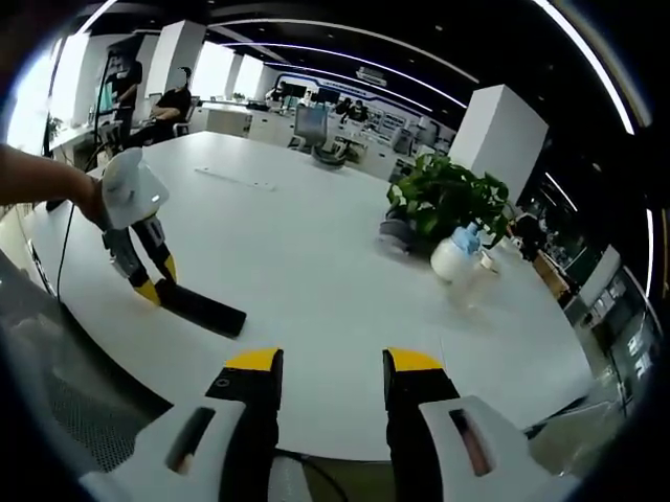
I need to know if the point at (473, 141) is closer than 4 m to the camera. yes
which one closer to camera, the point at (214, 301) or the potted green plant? point at (214, 301)
